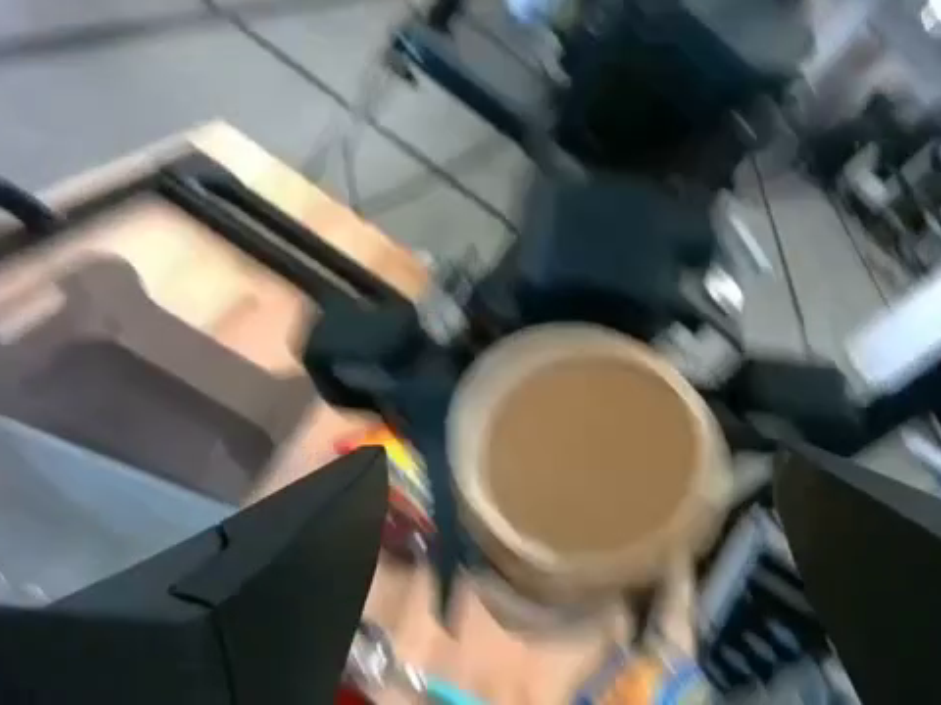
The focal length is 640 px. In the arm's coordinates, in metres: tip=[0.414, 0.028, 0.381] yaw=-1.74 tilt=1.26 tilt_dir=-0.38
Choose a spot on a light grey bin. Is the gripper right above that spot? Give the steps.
Light grey bin: at (18, 500)
Spot straight below the gripper: below the image
Offset right in the image ≈ -0.147 m
Offset up in the image ≈ 0.170 m
Image right, in the arm's axes = (cos(yaw), sin(yaw)) = (cos(-1.74), sin(-1.74)) = (-0.168, -0.986)
Image up, in the arm's axes = (-sin(yaw), cos(yaw)) = (0.986, -0.168)
Move = offset right * image right + offset up * image up = -0.147 * (-0.168, -0.986) + 0.170 * (0.986, -0.168) = (0.192, 0.116) m
Target = tip + move = (0.414, 0.028) + (0.192, 0.116) = (0.606, 0.144) m
Distance to move = sqrt(0.192^2 + 0.116^2) = 0.224 m
Lined up (within 0.02 m)? 0.224 >= 0.02, so no
